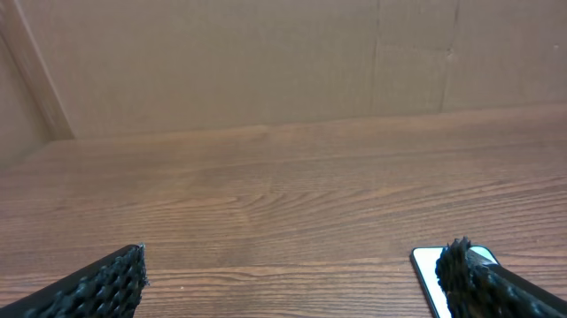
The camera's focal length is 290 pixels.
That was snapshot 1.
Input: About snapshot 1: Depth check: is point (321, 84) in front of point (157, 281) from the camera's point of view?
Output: no
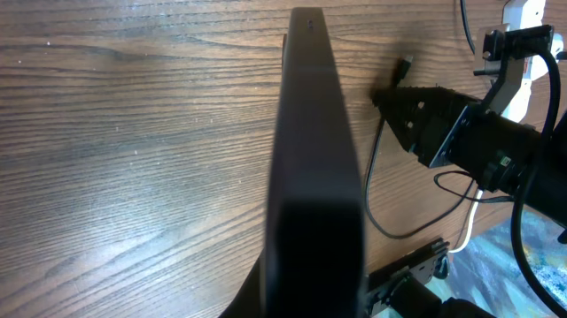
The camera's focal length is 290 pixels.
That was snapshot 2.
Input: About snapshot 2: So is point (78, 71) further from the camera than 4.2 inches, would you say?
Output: yes
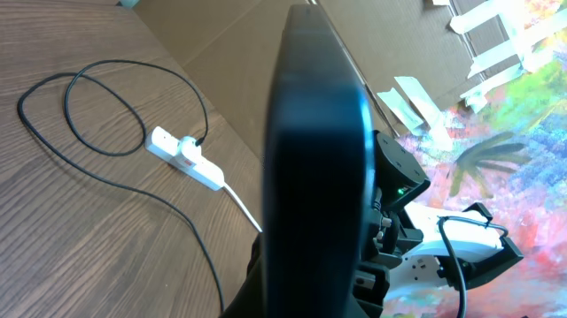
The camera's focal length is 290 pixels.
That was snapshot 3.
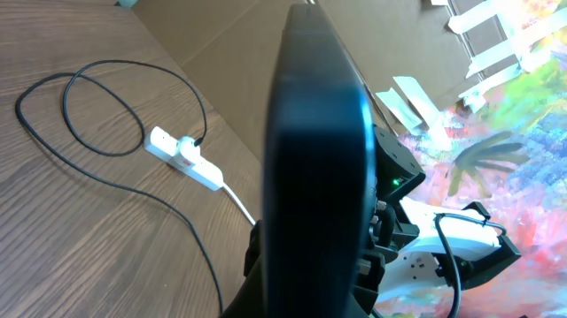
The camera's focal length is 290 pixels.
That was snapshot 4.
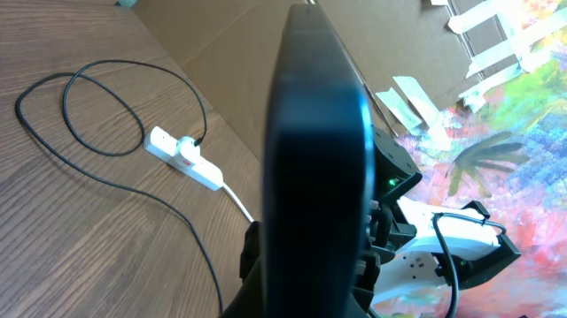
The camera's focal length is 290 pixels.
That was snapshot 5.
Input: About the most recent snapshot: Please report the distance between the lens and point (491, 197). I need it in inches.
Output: 41.9 inches
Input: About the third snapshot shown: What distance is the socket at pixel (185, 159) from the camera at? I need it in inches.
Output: 23.8 inches
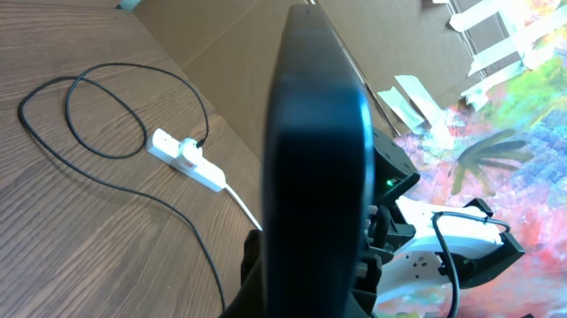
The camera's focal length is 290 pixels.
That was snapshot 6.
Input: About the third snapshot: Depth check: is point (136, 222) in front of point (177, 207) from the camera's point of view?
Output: yes
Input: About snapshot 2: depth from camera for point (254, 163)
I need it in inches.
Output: 11.3 inches
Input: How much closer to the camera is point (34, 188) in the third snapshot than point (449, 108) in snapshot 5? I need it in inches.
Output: 21.8 inches
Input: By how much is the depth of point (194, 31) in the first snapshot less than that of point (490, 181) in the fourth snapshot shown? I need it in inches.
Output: 19.1 inches
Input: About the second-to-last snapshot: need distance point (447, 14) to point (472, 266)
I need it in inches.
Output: 27.8 inches
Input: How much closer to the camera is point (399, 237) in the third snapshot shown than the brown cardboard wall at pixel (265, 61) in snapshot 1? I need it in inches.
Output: 10.4 inches
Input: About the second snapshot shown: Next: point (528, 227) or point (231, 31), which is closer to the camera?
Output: point (231, 31)
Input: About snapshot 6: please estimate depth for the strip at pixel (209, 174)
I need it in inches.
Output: 26.5 inches
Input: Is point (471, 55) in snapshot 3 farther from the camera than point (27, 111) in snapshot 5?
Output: yes
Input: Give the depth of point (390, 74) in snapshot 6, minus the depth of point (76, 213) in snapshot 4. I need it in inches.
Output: 19.1 inches
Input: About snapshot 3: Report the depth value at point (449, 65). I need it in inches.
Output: 34.0 inches
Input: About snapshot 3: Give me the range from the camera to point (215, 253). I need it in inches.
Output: 23.1 inches
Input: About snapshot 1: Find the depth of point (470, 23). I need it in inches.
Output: 20.9 inches
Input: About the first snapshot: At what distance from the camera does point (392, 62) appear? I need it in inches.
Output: 22.3 inches
